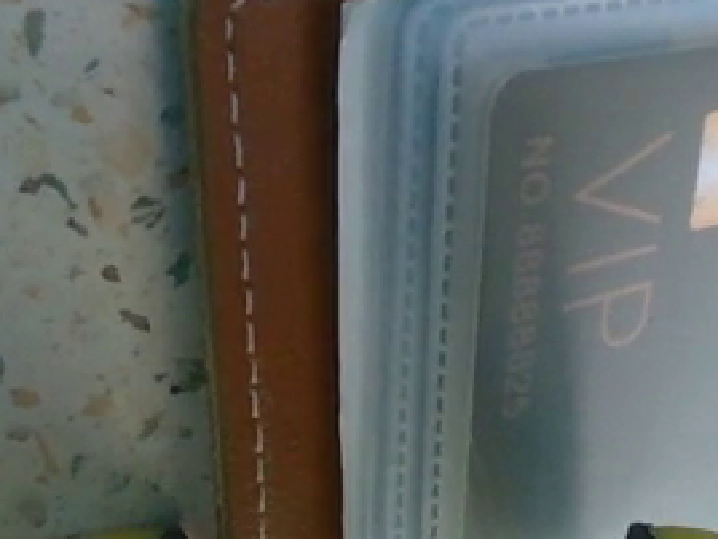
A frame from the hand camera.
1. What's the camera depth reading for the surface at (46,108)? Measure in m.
0.073 m.
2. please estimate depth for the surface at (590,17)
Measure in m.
0.077 m.
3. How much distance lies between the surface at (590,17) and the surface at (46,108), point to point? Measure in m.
0.040 m.
